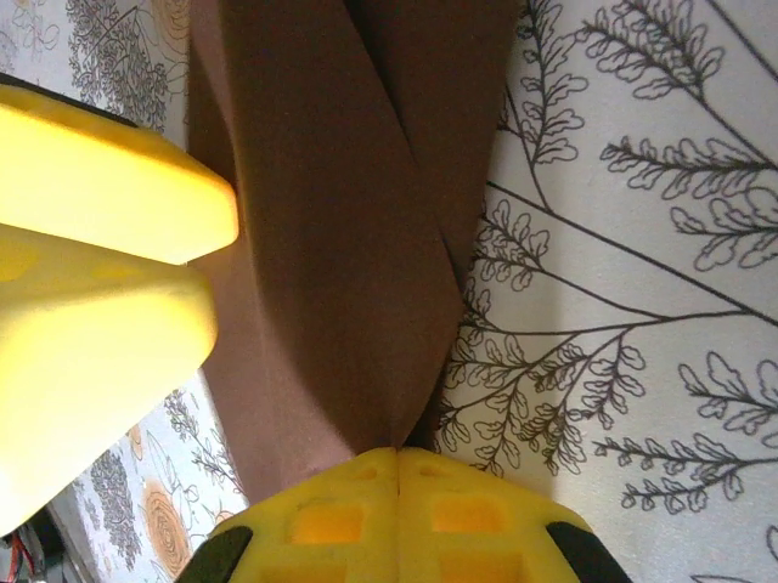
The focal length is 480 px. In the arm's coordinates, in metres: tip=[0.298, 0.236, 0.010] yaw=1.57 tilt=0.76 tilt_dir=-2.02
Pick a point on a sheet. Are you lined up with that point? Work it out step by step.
Sheet: pixel (328, 243)
Going straight down, the gripper lands at: (405, 467)
Offset right in the picture ≈ -0.013 m
Offset up in the picture ≈ 0.044 m
Picture right, in the arm's axes = (cos(yaw), sin(yaw)) = (cos(1.57), sin(1.57)) = (0.001, 1.000)
Picture up, in the arm's axes = (-sin(yaw), cos(yaw)) = (-1.000, 0.001)
Move = offset right · picture right + offset up · picture up = -0.013 · (0.001, 1.000) + 0.044 · (-1.000, 0.001) = (-0.044, -0.013) m
New position = tip + move = (0.298, 0.236) + (-0.044, -0.013) = (0.254, 0.223) m
Length of the move = √((-0.044)² + (-0.013)²) = 0.046 m
Lined up (within 0.02 m)? 0.046 ≥ 0.02, so no
